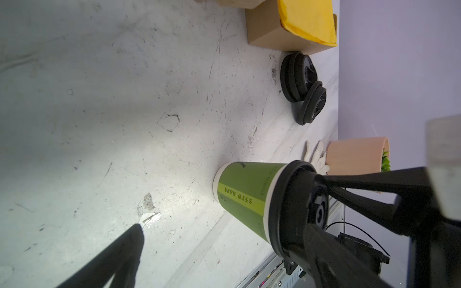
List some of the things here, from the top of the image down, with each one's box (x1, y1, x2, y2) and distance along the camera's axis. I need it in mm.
1. cardboard box: [246, 0, 332, 55], 226 mm
2. yellow padded envelope: [278, 0, 337, 47], 272 mm
3. white glove: [303, 141, 330, 175], 431 mm
4. green paper cup: [213, 162, 287, 244], 172 mm

